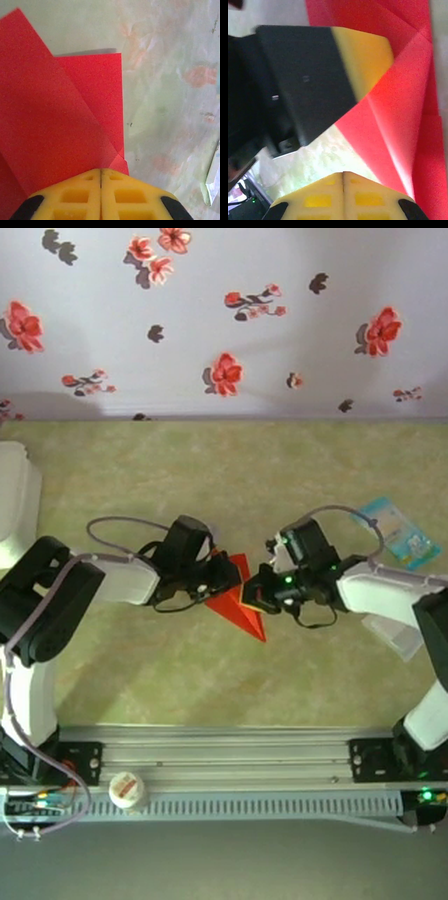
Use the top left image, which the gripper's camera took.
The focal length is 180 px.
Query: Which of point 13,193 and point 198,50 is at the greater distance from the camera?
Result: point 198,50
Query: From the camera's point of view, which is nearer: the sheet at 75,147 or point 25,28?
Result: point 25,28
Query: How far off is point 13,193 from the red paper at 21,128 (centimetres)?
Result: 2.4
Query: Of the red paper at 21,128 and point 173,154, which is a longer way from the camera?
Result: point 173,154
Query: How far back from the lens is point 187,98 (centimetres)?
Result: 18.0
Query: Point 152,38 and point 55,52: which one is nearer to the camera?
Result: point 55,52
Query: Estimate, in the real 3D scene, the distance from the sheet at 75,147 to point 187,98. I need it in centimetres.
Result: 13.8
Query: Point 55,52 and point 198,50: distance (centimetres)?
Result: 16.4
